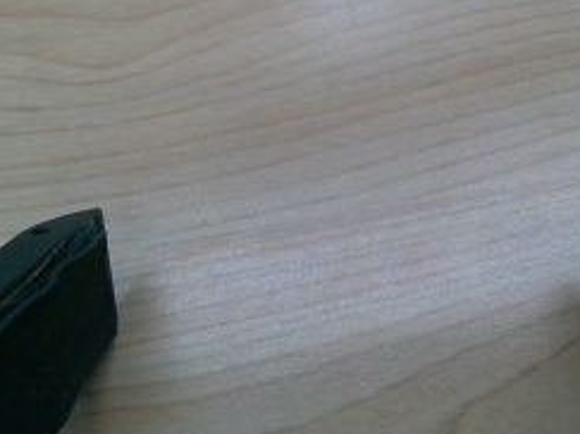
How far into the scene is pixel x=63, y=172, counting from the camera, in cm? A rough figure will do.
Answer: 11 cm
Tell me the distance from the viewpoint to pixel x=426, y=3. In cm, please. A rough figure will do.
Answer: 13 cm
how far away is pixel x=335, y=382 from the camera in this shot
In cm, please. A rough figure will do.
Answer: 9 cm
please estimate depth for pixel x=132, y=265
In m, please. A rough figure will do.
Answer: 0.10 m
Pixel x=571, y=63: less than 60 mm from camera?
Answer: No
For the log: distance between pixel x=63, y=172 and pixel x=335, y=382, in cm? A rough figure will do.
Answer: 7 cm
